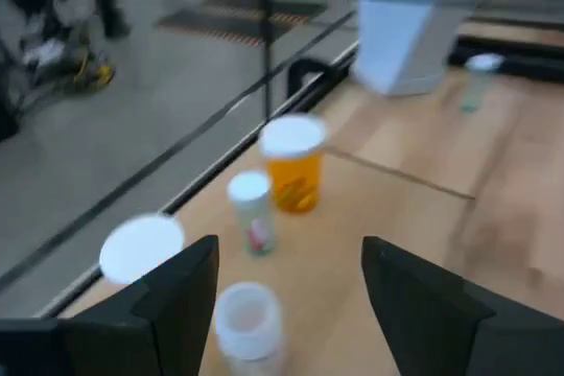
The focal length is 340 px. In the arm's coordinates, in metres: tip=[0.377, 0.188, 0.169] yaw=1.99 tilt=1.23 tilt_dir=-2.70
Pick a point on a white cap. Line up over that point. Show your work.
White cap: at (143, 243)
Spot straight below the gripper: below the image
Gap right in the image ≈ -0.077 m
Gap up in the image ≈ 0.050 m
Image right, in the arm's axes = (cos(yaw), sin(yaw)) = (cos(1.99), sin(1.99)) = (-0.407, 0.913)
Image up, in the arm's axes = (-sin(yaw), cos(yaw)) = (-0.913, -0.407)
Move = gap right × image right + gap up × image up = -0.077 × (-0.407, 0.913) + 0.050 × (-0.913, -0.407) = (-0.014, -0.091) m
Target = tip + move = (0.377, 0.188) + (-0.014, -0.091) = (0.363, 0.097) m
Length of the move = √((-0.014)² + (-0.091)²) = 0.092 m
Lined up before the move (within 0.02 m)? 0.092 ≥ 0.02, so no
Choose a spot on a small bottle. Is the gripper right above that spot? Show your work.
Small bottle: at (250, 184)
Spot straight below the gripper: below the image
Gap right in the image ≈ -0.020 m
Gap up in the image ≈ 0.094 m
Image right, in the arm's axes = (cos(yaw), sin(yaw)) = (cos(1.99), sin(1.99)) = (-0.407, 0.913)
Image up, in the arm's axes = (-sin(yaw), cos(yaw)) = (-0.913, -0.407)
Move = gap right × image right + gap up × image up = -0.020 × (-0.407, 0.913) + 0.094 × (-0.913, -0.407) = (-0.078, -0.057) m
Target = tip + move = (0.377, 0.188) + (-0.078, -0.057) = (0.299, 0.131) m
Length of the move = √((-0.078)² + (-0.057)²) = 0.097 m
Lined up (within 0.02 m)? 0.097 ≥ 0.02, so no
